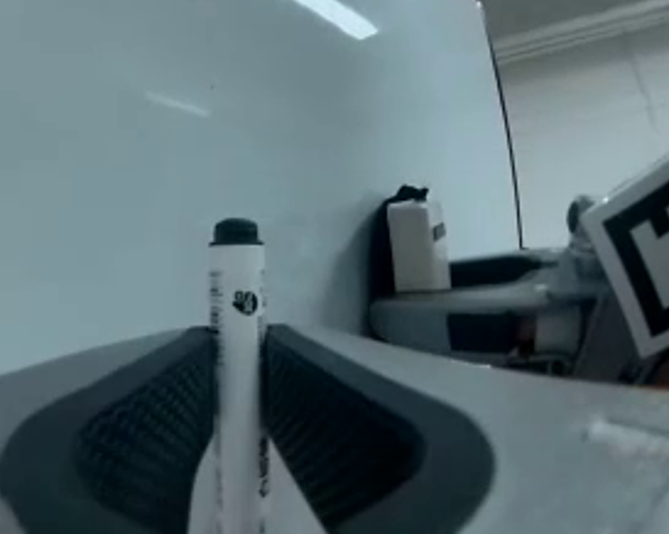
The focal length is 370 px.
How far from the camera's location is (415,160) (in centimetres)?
32.6

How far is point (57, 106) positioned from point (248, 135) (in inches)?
3.53

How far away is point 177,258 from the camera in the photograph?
13.6cm

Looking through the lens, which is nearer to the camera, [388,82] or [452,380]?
[452,380]

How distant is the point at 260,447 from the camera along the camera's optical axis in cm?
12.0

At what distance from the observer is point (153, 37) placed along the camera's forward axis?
0.370 feet

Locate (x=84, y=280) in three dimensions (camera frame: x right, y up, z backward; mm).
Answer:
(-79, -9, -106)

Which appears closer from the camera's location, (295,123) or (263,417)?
(263,417)

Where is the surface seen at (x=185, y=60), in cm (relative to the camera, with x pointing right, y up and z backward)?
(-6.0, 8.4, -12.7)

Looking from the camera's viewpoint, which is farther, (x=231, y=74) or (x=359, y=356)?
(x=231, y=74)

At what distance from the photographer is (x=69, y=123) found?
9.2 centimetres

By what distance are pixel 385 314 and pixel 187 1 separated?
20.1 centimetres

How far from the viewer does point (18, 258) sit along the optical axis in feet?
0.284

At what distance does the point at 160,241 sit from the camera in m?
0.128

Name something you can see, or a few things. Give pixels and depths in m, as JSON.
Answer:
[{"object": "marker", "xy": [236, 410], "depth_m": 0.115}]

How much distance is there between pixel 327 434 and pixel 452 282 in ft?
0.648

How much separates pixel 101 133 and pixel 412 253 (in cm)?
18.1

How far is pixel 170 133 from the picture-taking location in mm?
126
